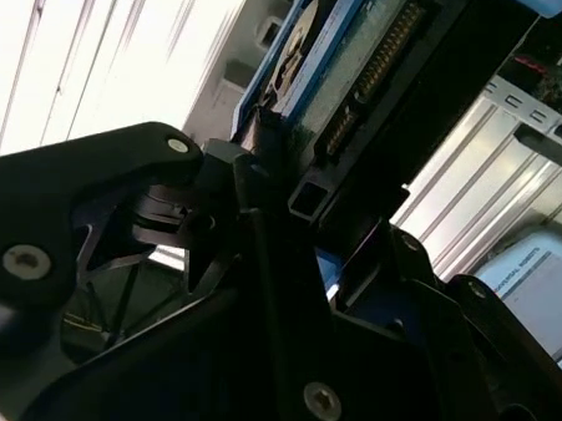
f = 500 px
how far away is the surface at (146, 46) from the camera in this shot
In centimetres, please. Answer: around 46.4 cm
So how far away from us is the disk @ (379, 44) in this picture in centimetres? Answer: around 10.6 cm
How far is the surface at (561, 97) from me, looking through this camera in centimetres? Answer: around 48.1 cm
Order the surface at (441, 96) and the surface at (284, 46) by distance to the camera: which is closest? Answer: the surface at (441, 96)
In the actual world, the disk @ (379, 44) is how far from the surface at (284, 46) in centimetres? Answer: around 9.4 cm
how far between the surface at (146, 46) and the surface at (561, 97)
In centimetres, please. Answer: around 40.7 cm
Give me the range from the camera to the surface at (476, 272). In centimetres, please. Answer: around 60.4 cm
